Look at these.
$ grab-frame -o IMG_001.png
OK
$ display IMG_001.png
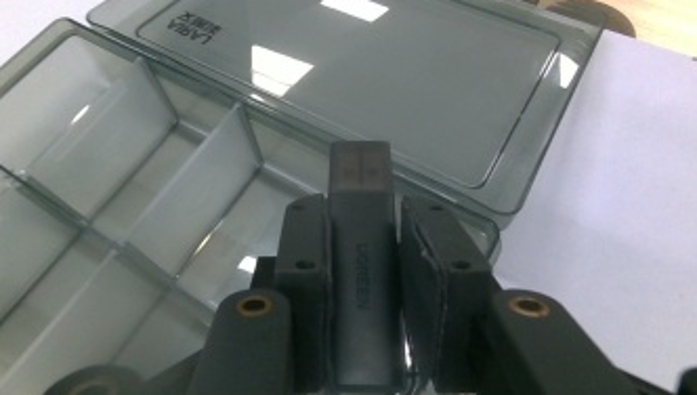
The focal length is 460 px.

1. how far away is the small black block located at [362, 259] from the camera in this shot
Approximately 9.4 centimetres
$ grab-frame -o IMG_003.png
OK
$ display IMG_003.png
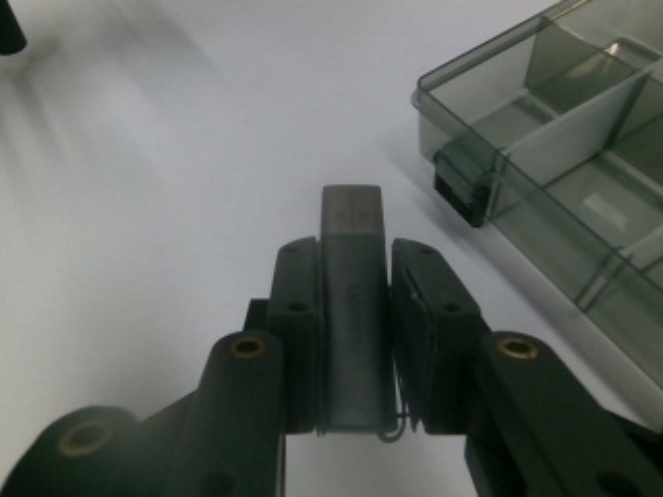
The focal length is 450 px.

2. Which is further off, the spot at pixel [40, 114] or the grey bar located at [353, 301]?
The spot at pixel [40, 114]
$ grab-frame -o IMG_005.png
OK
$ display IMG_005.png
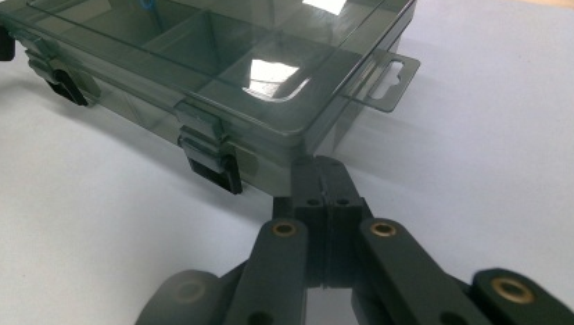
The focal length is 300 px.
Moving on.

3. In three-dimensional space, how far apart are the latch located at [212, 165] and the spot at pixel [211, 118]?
Approximately 2.2 centimetres
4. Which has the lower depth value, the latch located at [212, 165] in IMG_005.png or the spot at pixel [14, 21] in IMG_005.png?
The latch located at [212, 165] in IMG_005.png
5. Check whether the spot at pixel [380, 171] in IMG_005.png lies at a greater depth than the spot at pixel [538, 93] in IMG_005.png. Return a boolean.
False
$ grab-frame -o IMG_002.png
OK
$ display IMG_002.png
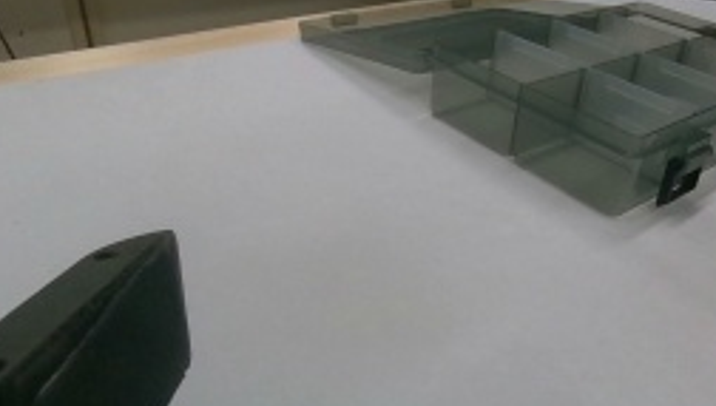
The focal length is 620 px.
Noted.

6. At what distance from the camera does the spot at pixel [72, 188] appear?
Approximately 27.2 centimetres
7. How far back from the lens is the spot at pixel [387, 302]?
Approximately 21.7 centimetres
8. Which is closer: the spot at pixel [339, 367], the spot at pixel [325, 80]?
The spot at pixel [339, 367]
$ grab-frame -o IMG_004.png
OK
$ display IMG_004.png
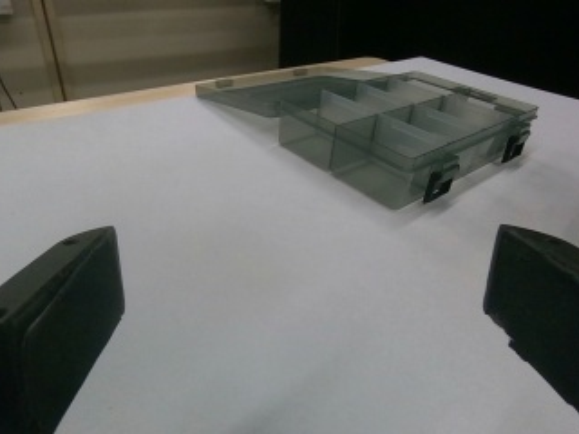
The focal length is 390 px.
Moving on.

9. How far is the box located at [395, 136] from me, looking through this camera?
Approximately 30.5 centimetres
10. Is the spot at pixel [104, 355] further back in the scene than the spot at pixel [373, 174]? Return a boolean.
False
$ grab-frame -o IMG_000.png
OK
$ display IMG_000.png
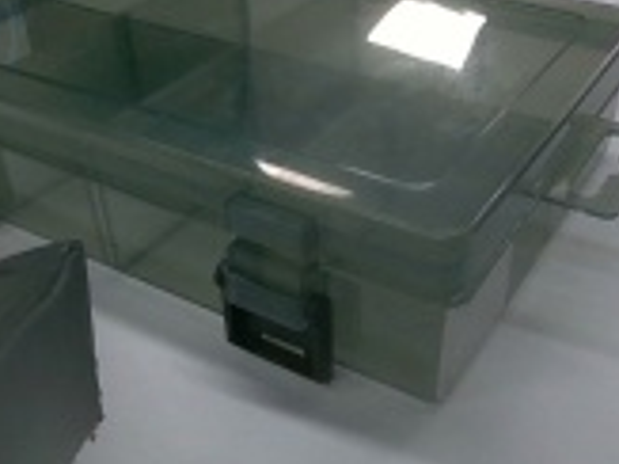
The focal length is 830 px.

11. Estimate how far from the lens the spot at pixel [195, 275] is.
Approximately 20.1 centimetres
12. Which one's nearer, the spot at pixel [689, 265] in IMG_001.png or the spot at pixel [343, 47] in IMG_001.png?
The spot at pixel [689, 265] in IMG_001.png
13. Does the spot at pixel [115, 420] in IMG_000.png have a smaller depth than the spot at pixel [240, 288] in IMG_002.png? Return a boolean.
True
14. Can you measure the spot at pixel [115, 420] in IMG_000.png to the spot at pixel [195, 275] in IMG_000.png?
Approximately 3.9 centimetres
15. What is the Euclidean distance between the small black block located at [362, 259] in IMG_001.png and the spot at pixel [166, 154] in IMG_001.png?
Approximately 13.9 centimetres
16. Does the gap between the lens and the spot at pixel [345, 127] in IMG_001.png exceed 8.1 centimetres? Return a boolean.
True
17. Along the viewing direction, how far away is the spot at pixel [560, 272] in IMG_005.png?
Approximately 11.1 centimetres
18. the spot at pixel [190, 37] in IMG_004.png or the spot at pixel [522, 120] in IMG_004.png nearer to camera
The spot at pixel [522, 120] in IMG_004.png
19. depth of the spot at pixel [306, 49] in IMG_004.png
Approximately 141.7 centimetres
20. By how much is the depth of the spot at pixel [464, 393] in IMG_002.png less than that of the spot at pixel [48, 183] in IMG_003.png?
6.0 centimetres
